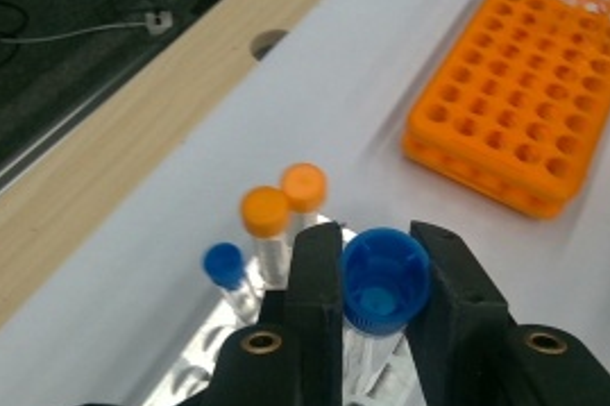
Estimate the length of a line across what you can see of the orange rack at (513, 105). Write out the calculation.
True span ≈ 12.1 cm
Edges: (449, 53), (606, 113)
Span in the image = sqrt((606 - 449)^2 + (113 - 53)^2) = 168 px
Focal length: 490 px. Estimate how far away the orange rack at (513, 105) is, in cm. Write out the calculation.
Distance from the camera = focal length * true span / span in the image = 490 * 12.1 / 168 = 35.3 cm
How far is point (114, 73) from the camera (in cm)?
133.7
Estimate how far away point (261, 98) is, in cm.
40.9
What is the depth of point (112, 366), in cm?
29.9
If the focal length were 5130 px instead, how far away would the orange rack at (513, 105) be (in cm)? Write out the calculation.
Distance from the camera = focal length * true span / span in the image = 5130 * 12.1 / 168 = 369.5 cm
